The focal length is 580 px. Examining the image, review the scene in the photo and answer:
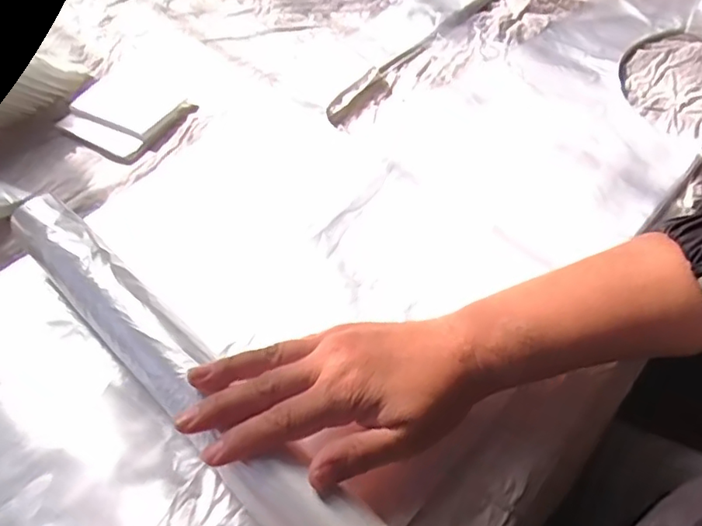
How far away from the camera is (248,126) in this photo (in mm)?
494

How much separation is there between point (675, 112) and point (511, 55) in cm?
14.9

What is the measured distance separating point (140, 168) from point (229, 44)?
0.591ft

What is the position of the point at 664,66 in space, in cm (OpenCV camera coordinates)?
(27.9, -17.5, 51.1)

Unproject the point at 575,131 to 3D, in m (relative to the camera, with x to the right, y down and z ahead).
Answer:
(0.179, -0.104, 0.457)

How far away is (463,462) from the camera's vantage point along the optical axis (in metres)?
0.316

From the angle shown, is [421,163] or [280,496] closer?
[280,496]

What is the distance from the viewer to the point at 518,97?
1.613ft

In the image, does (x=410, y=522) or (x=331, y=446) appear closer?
(x=331, y=446)

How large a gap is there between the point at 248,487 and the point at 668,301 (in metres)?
0.224

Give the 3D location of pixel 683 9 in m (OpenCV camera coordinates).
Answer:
(0.320, -0.243, 0.552)

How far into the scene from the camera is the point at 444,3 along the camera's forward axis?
57.6cm

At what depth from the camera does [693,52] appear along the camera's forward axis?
0.522 metres

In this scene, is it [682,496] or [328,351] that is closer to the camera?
[682,496]

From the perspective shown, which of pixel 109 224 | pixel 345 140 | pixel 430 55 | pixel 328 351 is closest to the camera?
pixel 328 351

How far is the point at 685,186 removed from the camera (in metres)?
0.425

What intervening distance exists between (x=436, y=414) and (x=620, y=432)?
0.761ft

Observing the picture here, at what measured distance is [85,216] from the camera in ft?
1.437

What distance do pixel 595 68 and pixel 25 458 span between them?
522 millimetres

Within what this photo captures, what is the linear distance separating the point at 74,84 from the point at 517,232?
16.64 inches

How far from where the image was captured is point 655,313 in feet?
0.922

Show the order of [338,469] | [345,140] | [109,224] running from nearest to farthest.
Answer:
[338,469]
[109,224]
[345,140]

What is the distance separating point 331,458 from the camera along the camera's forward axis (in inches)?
10.61
